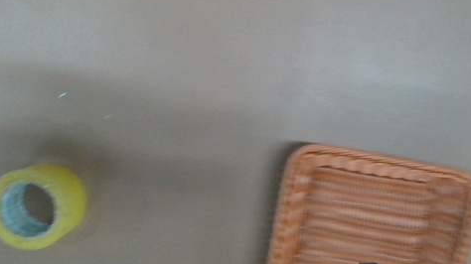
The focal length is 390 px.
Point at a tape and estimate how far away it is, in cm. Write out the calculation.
Position in the image: (11, 221)
Edges: (25, 167), (47, 246)
Size in the image = sqrt((47 - 25)**2 + (246 - 167)**2) = 82 px
Physical size ~ 10.7 cm
Depth = focal length * physical size / size in the image = 390 * 10.7 / 82 = 50.9 cm
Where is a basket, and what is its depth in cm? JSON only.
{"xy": [353, 206], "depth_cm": 52.9}
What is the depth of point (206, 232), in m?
0.540
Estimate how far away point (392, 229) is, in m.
0.531
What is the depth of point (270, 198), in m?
0.532
